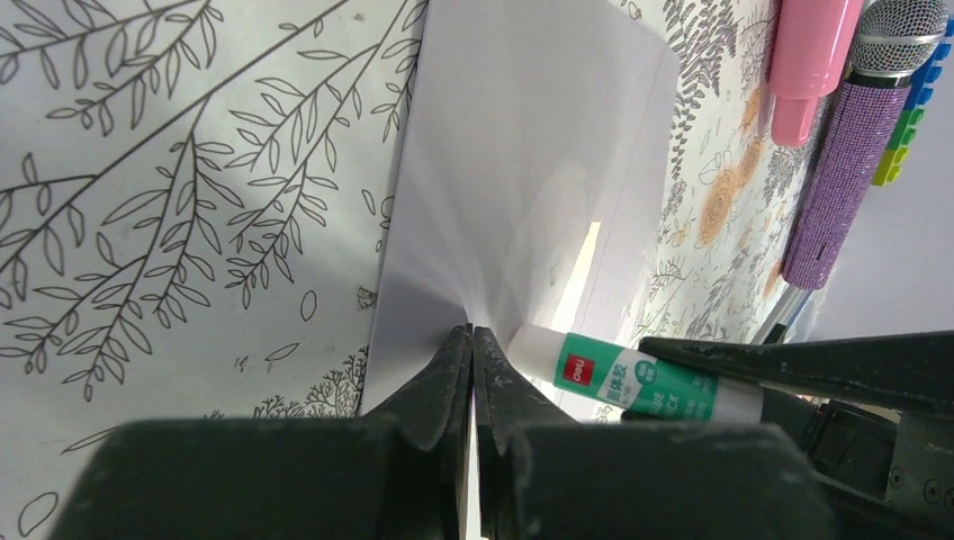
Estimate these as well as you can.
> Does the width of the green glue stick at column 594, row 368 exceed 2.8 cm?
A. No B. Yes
A. No
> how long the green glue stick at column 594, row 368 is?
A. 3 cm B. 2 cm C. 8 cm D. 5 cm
C. 8 cm
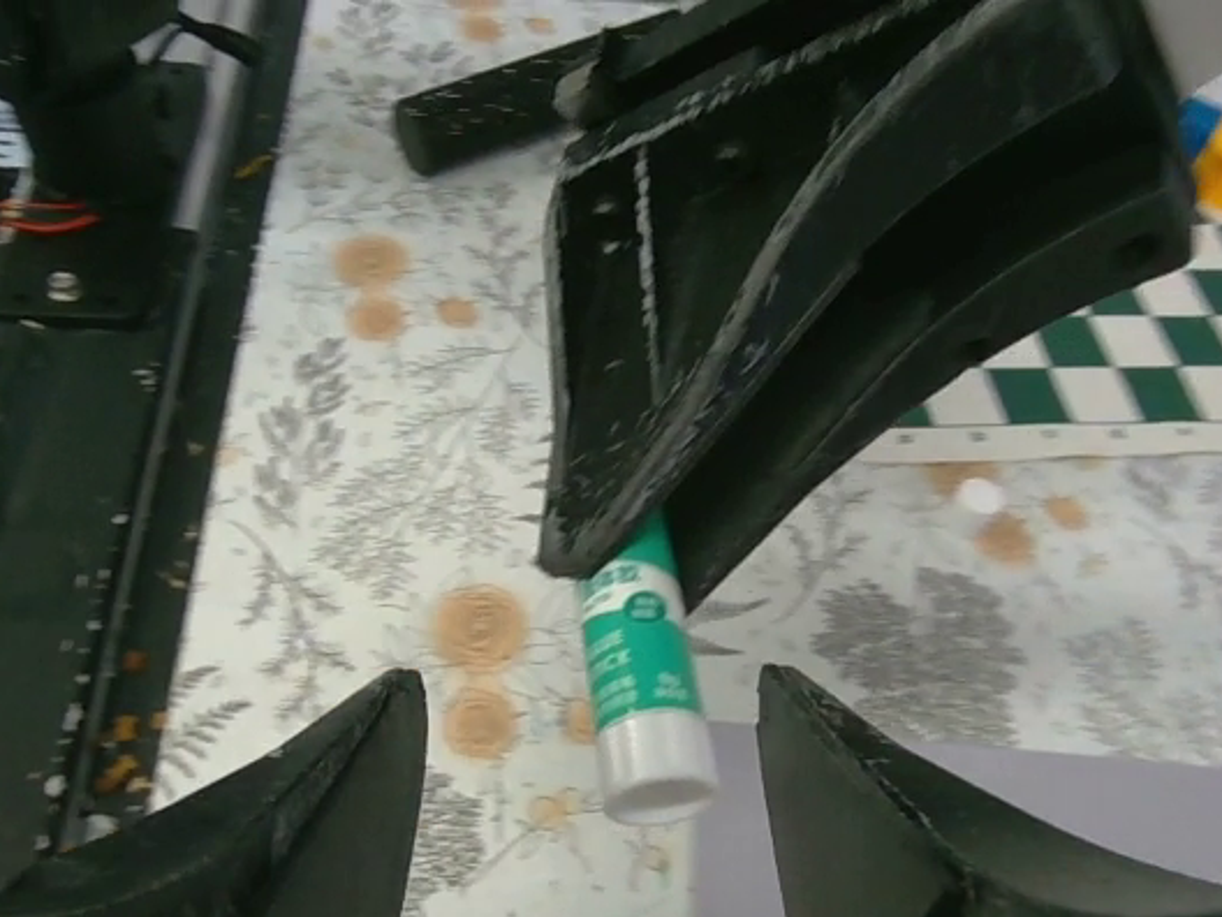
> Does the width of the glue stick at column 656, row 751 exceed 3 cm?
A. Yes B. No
B. No
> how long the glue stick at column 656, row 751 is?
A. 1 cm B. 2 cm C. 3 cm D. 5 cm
D. 5 cm
